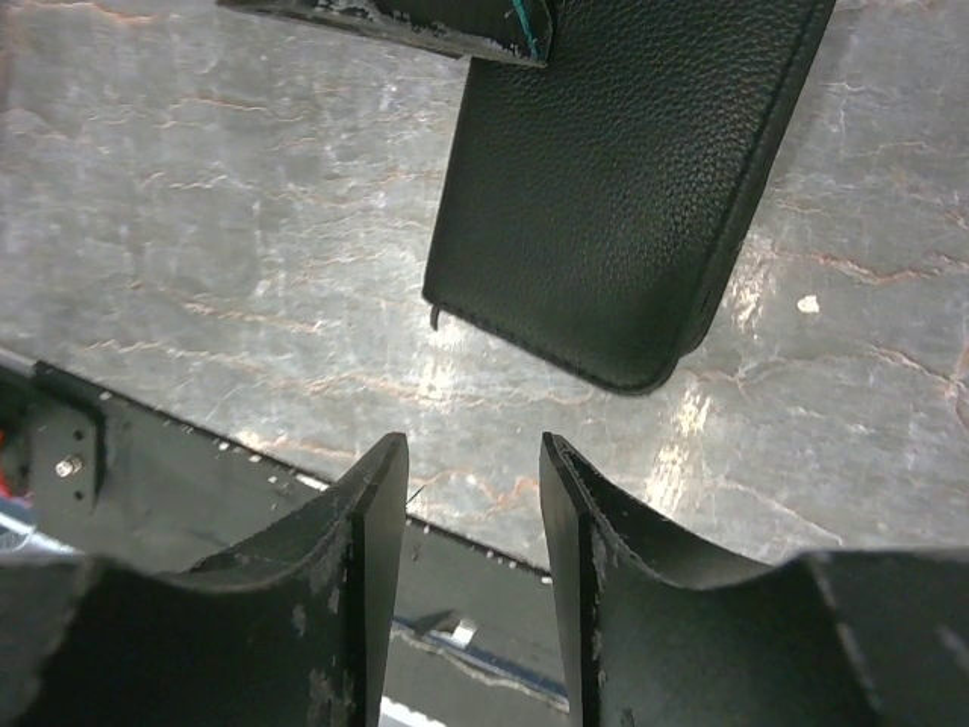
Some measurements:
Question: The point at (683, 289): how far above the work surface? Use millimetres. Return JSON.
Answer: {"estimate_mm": 30}

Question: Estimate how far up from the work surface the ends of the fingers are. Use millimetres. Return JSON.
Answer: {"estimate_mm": 100}

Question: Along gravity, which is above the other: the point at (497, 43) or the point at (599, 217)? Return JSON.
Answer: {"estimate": "point at (497, 43)"}

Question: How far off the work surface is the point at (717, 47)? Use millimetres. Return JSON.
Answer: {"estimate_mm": 25}

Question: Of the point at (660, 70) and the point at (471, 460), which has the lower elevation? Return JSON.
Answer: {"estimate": "point at (471, 460)"}

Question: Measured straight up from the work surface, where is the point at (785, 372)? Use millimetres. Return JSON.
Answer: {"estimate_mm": 0}

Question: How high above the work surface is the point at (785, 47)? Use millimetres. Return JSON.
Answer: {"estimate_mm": 26}

